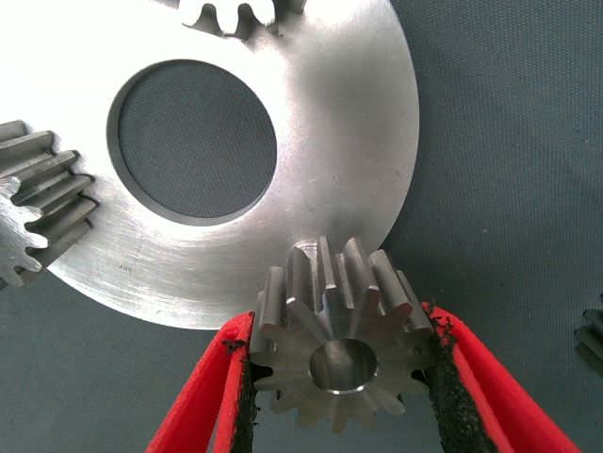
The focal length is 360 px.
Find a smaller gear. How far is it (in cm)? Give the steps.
Position in the image: (339, 343)
Endpoints: (330, 420), (360, 244)
Apparent size = √((360 - 330)² + (420 - 244)²) = 179 px
Real size ≈ 4.2 cm
Depth = focal length · real size / apparent size = 360 · 4.2 / 179 = 8.4 cm
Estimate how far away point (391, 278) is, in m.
0.08
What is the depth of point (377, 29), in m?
0.10
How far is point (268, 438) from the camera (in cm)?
17.4
